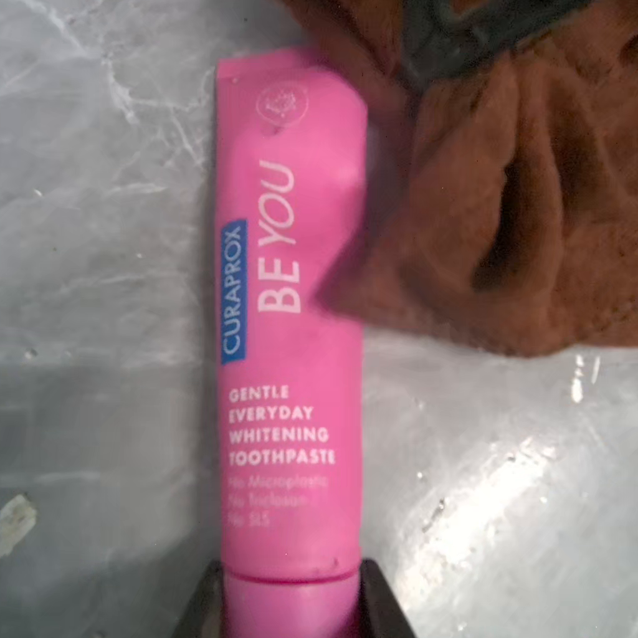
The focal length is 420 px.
The horizontal offset in the image from the tool tip to the toothpaste tube @ x=290, y=369 is 0.003m to the left.
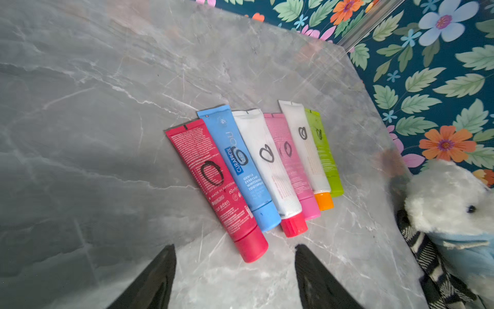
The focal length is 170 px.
The horizontal offset in the image from the tool tip to the orange cap @ x=324, y=201 is 0.109m to the right.
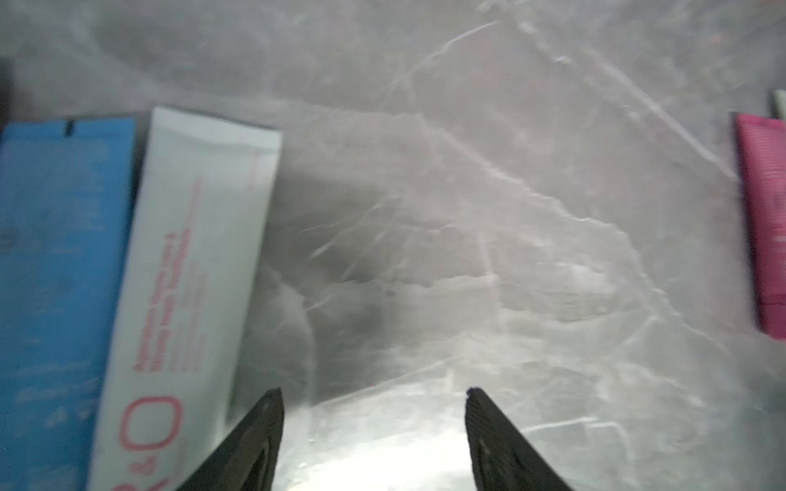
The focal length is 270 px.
The horizontal offset in the image from the tool tip to the toothpaste tube @ x=184, y=272 is 0.080m to the left.
